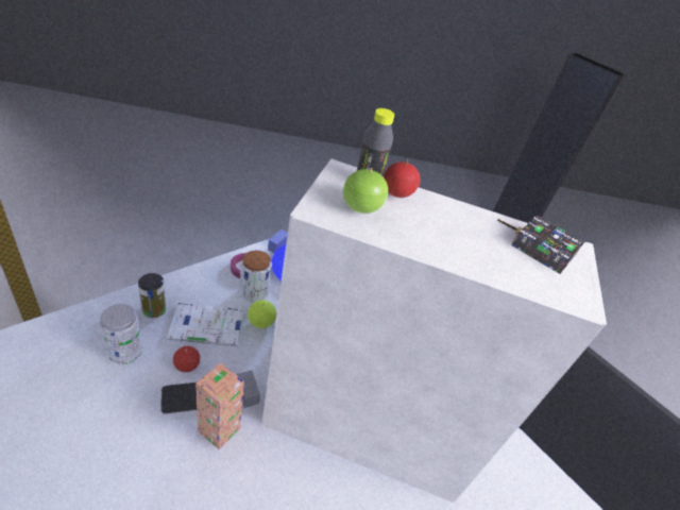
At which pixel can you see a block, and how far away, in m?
[250,389], 1.176 m

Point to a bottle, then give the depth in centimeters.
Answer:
(377,142), 76.8 centimeters

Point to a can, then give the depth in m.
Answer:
[152,294], 1.272 m

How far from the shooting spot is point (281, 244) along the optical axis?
1.63 meters

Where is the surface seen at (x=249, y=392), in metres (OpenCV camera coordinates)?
(-0.226, 0.342, 1.169)

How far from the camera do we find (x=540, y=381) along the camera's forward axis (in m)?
0.78

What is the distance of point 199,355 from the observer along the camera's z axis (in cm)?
122.1

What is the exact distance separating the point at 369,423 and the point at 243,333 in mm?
502

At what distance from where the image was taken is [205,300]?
4.660 feet

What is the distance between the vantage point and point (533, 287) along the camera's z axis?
713mm

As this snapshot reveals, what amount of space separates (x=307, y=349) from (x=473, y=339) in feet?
1.06

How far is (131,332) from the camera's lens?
1150 millimetres

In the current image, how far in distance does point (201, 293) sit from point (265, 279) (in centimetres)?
20.9

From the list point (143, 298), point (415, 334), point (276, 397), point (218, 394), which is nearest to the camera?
point (415, 334)

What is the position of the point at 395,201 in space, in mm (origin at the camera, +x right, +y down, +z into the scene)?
(97, -94, 821)

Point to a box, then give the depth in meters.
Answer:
(547, 244), 0.752 meters

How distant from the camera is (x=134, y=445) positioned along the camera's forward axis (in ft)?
3.51

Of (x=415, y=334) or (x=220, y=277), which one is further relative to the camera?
(x=220, y=277)

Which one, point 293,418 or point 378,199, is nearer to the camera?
point 378,199

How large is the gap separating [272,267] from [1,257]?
3.417 ft

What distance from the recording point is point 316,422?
107.5cm
